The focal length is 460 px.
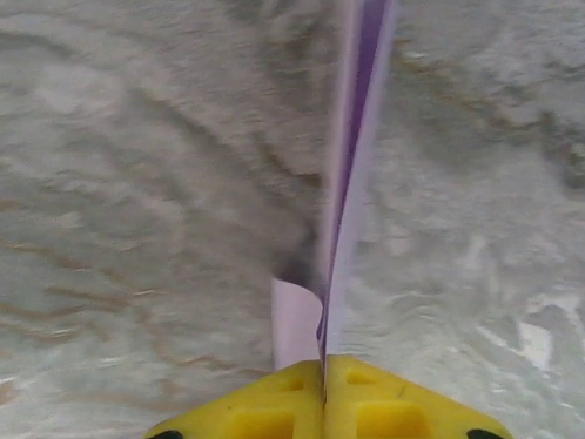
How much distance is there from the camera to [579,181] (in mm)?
237

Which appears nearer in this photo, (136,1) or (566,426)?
(136,1)

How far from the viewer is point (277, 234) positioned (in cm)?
16.5

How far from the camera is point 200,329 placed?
0.156 metres

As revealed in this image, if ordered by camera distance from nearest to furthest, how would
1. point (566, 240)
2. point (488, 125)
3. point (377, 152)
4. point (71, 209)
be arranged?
point (71, 209)
point (377, 152)
point (488, 125)
point (566, 240)

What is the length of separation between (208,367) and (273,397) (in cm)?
8.9

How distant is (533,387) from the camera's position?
23.4 cm

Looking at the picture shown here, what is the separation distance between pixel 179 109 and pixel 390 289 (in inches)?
4.24

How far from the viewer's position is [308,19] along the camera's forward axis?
6.40 inches

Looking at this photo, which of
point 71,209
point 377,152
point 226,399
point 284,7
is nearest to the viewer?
point 226,399

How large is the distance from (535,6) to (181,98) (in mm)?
178

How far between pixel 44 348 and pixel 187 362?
42 mm

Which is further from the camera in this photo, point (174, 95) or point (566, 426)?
point (566, 426)

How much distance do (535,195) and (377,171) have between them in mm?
97

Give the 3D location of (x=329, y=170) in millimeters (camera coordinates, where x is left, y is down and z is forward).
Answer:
(-14, -18, 171)

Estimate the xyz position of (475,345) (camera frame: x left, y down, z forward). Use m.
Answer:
(-0.086, 0.060, 0.212)

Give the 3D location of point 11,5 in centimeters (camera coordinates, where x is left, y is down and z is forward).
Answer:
(7.6, -5.8, 12.6)

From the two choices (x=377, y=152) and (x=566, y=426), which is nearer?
(x=377, y=152)

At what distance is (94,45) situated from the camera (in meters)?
0.135

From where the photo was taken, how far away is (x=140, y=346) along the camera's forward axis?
0.148m

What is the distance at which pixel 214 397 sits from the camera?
16.0 cm

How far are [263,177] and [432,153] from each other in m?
0.078

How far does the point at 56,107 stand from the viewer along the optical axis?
0.435 feet
